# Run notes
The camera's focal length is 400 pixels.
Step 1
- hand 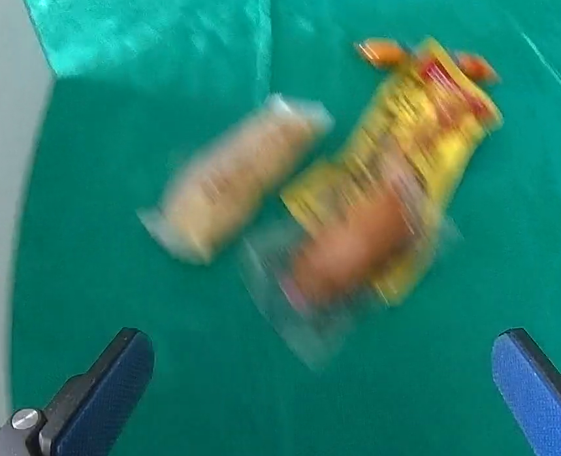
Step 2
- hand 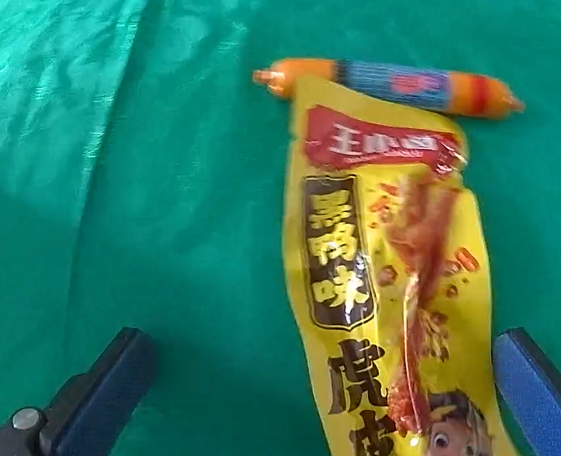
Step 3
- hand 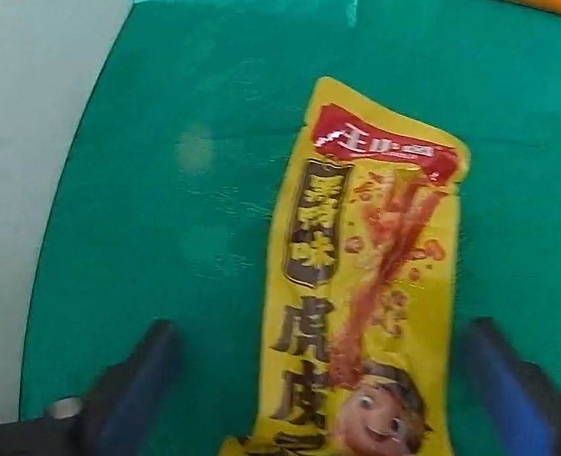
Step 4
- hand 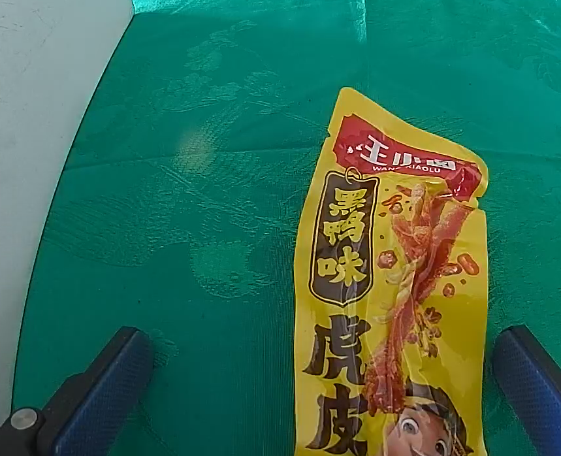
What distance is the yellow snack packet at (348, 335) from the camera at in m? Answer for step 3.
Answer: 0.114 m
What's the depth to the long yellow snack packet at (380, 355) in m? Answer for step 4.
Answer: 0.097 m
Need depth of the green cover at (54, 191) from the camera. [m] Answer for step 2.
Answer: 0.141 m
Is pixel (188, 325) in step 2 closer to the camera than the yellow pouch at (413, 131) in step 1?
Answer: yes
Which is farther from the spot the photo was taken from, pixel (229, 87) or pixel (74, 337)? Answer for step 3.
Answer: pixel (229, 87)
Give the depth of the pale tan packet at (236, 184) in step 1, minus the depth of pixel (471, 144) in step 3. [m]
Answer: 0.036 m
